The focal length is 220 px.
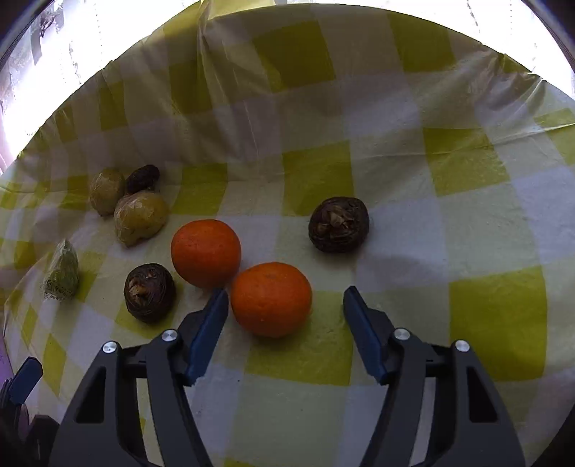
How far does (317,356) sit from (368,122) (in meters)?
0.163

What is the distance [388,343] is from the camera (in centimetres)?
7.1

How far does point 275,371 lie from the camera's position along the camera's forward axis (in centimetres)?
10.4

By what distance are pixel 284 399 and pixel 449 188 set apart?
157 millimetres

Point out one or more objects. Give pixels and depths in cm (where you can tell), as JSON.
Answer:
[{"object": "wrapped green fruit", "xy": [62, 271]}, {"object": "yellow-checked tablecloth", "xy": [495, 316]}, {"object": "small dark fruit", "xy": [142, 178], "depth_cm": 18.3}]

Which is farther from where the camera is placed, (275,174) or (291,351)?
(275,174)

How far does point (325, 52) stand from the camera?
126mm

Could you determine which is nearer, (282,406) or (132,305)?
(282,406)

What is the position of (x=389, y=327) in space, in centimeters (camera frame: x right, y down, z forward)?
(4.2, 3.7, 7.9)

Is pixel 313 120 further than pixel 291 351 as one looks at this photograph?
Yes

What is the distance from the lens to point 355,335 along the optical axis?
0.094 m

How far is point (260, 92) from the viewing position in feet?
0.509

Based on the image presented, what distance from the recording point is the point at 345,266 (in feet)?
0.448

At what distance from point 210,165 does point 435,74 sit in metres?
0.221

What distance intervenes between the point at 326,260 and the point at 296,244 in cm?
2.4

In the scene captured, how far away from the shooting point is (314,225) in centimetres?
13.8

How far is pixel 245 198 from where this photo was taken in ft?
0.607

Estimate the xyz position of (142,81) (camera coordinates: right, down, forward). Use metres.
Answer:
(-0.141, -0.153, 0.142)
